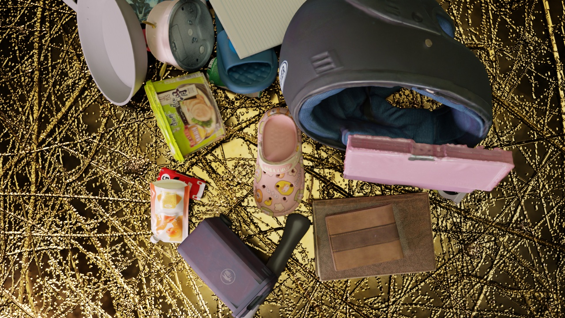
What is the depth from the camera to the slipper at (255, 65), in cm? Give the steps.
Opposite edges: (215, 13), (259, 94)
Actual size parallel to the image plane ≈ 15.7 cm
Apparent size = sqrt((259 - 215)^2 + (94 - 13)^2) = 92 px
Focal length ≈ 410 px
Depth = focal length * actual size / apparent size = 410 * 15.7 / 92 = 70.0 cm
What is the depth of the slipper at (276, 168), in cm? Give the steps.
Opposite edges: (285, 108), (276, 216)
Actual size parallel to the image plane ≈ 19.2 cm
Apparent size = sqrt((285 - 276)^2 + (216 - 108)^2) = 108 px
Depth = focal length * actual size / apparent size = 410 * 19.2 / 108 = 72.9 cm
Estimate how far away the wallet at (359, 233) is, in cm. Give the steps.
Opposite edges: (329, 243), (397, 230)
Actual size parallel to the image plane ≈ 12.0 cm
Apparent size = sqrt((397 - 329)^2 + (243 - 230)^2) = 69 px
Depth = focal length * actual size / apparent size = 410 * 12.0 / 69 = 71.3 cm
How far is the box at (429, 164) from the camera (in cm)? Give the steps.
Opposite edges: (344, 155), (509, 172)
Actual size parallel to the image plane ≈ 26.5 cm
Apparent size = sqrt((509 - 344)^2 + (172 - 155)^2) = 166 px
Depth = focal length * actual size / apparent size = 410 * 26.5 / 166 = 65.5 cm
